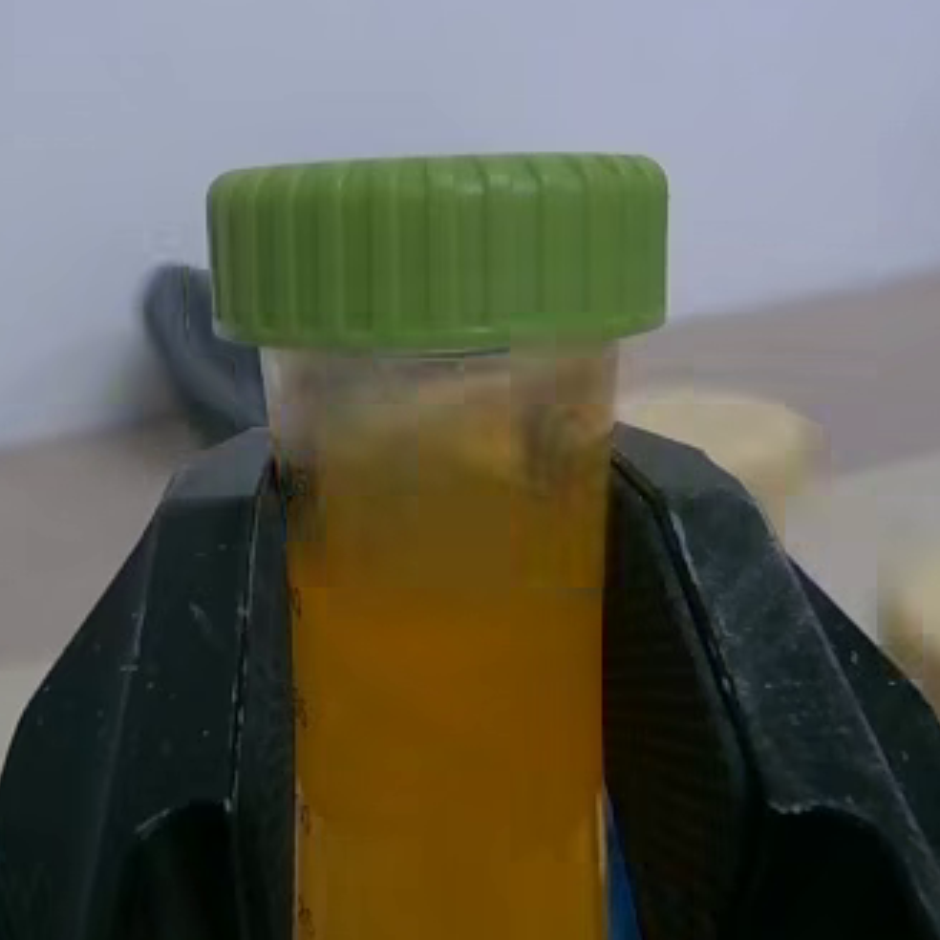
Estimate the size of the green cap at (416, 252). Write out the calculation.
Actual size ≈ 3.1 cm
Opposite edges: (210, 252), (663, 252)
Size in the image = 663 - 210 = 453 px
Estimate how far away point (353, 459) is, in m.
0.078
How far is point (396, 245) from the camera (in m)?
0.070
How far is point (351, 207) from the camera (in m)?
0.070
